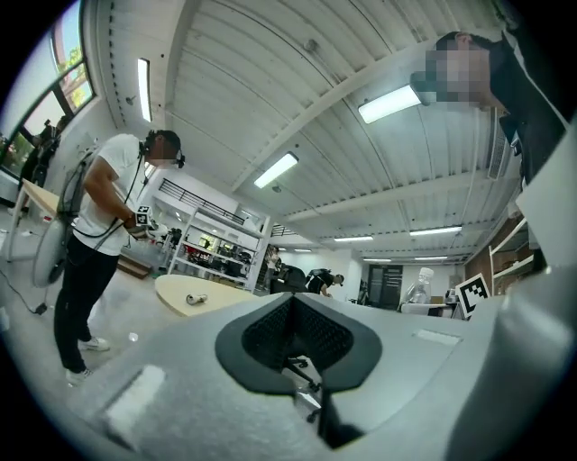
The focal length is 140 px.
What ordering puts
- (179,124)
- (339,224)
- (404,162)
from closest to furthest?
(404,162) → (179,124) → (339,224)

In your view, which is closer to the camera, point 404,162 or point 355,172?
point 404,162

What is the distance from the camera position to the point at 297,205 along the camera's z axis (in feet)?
11.777

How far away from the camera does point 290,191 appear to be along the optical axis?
3.078m

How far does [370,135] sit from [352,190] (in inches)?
46.62

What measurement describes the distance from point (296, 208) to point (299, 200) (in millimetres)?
451

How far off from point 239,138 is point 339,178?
6.148ft

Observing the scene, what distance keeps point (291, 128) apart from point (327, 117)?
468mm

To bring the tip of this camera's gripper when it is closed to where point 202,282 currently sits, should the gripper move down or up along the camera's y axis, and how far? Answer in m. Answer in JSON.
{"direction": "down", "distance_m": 0.472}

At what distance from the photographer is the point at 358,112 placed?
1.193m

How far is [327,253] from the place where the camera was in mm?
5380

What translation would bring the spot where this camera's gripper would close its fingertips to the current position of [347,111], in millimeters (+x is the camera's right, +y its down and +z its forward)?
(652, -1390, 1114)

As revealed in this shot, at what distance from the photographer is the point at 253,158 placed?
2.337 m

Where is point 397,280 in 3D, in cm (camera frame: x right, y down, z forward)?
(436.0, 222.4, 450.7)

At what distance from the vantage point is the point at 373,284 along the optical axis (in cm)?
496.2

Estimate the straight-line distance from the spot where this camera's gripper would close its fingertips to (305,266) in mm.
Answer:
5743

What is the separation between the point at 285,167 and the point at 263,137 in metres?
0.605

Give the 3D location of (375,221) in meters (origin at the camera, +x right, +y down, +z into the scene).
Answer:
(2.226, -0.114, 3.224)

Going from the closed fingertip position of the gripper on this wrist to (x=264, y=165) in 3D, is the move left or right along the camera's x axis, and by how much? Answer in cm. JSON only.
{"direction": "left", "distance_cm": 50.6}

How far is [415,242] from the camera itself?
11.266 ft

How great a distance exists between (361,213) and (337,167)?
155.2cm

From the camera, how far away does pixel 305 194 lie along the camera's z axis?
9.940 ft

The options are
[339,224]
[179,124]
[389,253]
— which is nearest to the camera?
[179,124]

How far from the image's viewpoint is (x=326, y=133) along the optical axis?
1588 mm

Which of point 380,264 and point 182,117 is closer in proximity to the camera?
point 182,117

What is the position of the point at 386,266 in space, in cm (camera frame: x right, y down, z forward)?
(414.8, 176.8, 505.0)

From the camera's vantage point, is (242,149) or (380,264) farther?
(380,264)
